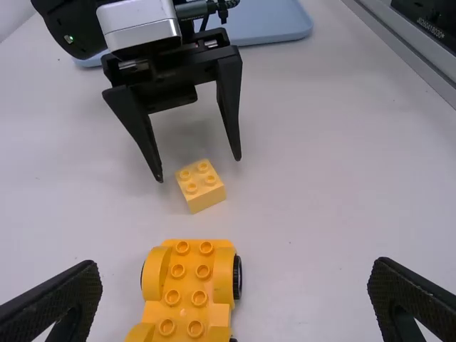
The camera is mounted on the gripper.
Q: How far do the arm's fingertips sit from the yellow block at 201,185? (in centimetres)
A: 13.6 cm.
